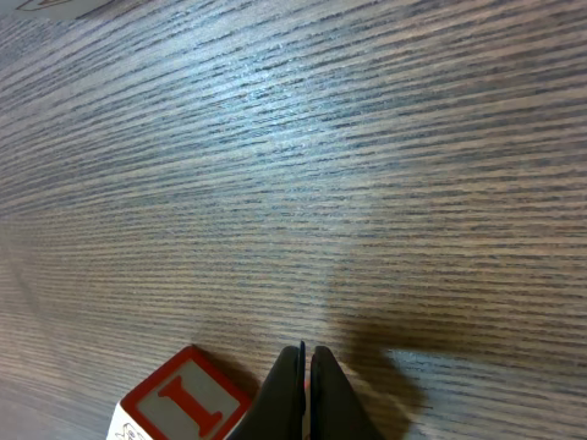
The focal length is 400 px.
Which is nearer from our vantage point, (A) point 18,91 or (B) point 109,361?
(A) point 18,91

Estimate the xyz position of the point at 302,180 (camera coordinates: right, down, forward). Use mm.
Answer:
(2, -9, 93)

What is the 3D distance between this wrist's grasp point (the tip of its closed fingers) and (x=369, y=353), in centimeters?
1.7

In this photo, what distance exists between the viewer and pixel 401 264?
0.09 meters

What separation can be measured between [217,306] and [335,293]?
1.68 inches

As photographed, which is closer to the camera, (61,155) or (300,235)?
(300,235)

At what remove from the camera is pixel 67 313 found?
0.17 m

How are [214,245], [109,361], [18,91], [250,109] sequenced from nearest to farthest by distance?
[250,109] → [214,245] → [18,91] → [109,361]

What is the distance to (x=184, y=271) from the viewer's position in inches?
4.96

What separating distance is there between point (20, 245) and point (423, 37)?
0.18 meters

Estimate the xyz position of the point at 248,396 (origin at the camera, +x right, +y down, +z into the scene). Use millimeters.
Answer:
(-15, 58, 131)

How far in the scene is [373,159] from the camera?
0.08m

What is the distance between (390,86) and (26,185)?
14.7cm

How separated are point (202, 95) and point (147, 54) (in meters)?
0.02

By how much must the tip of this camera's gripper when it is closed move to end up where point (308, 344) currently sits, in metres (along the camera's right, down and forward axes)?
(0.001, 0.000, 0.015)

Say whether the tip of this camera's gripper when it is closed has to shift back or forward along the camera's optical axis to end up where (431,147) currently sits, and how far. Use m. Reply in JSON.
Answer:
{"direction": "back", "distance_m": 0.019}

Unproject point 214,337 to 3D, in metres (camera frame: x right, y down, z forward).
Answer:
(-0.025, 0.038, 0.130)

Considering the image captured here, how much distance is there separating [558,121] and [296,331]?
0.260 feet

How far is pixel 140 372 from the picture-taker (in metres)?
0.16

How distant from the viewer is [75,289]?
0.17 metres

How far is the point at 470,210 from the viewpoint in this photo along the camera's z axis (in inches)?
3.01

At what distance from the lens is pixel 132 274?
141 mm

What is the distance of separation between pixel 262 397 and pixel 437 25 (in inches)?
2.83

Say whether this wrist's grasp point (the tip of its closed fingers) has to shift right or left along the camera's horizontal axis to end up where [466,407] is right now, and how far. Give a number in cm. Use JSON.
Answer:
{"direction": "right", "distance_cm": 3.8}

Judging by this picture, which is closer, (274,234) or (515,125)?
(515,125)

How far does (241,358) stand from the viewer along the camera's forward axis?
4.97 inches

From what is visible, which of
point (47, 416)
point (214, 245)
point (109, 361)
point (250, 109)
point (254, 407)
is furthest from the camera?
point (47, 416)
